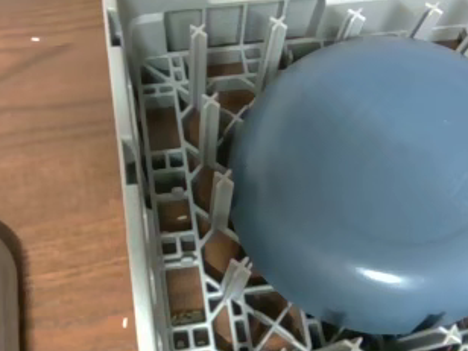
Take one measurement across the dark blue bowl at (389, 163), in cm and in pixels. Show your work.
Physical span: about 18.2 cm
Edge pixels: (388, 38), (388, 333)
Apparent span = 333 - 38 = 295 px
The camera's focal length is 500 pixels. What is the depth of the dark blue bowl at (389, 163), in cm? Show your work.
Distance = focal length * physical span / apparent span = 500 * 18.2 / 295 = 30.8 cm
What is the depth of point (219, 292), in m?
0.343
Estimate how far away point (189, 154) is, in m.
0.380
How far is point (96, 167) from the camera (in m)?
0.390
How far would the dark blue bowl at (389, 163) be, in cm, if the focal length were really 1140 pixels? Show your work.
Distance = focal length * physical span / apparent span = 1140 * 18.2 / 295 = 70.3 cm
